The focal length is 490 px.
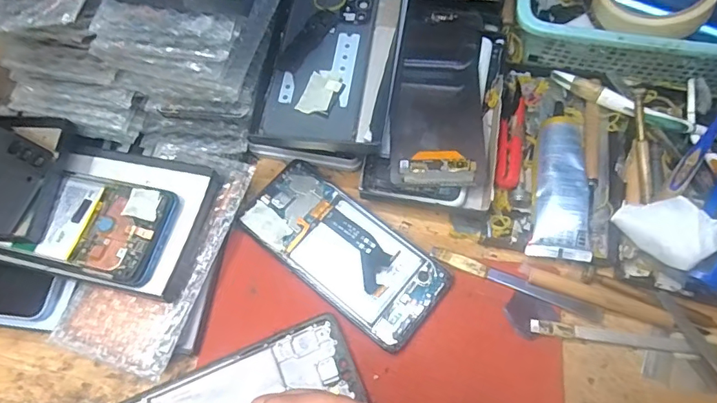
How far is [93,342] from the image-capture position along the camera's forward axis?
342mm

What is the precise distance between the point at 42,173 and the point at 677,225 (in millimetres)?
455

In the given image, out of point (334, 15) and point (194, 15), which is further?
point (334, 15)

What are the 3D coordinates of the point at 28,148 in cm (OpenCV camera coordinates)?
(-24.9, -4.0, 36.9)

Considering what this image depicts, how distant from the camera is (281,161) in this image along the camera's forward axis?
0.421 m

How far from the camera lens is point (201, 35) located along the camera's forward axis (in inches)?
11.81

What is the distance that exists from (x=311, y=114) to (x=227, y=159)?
0.276ft

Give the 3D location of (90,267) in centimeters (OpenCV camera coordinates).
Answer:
(-19.0, 4.7, 34.6)

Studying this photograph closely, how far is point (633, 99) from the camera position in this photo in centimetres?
39.1

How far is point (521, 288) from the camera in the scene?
14.26 inches

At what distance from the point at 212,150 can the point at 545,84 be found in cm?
29.0

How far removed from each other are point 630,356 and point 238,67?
34.5 centimetres

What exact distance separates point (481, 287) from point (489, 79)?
0.174m

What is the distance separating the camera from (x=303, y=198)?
39.3 centimetres

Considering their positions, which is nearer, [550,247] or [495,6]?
[550,247]

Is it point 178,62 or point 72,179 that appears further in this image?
point 72,179

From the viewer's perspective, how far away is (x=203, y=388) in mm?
340

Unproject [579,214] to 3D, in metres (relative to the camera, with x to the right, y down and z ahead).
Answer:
(0.163, 0.009, 0.363)

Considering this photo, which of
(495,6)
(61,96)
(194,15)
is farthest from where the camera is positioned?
(495,6)

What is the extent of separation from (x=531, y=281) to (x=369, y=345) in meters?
0.129

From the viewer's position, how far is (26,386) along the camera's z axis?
1.151 ft

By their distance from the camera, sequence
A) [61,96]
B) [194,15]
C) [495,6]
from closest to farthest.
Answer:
[194,15] < [61,96] < [495,6]

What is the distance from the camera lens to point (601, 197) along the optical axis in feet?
1.260
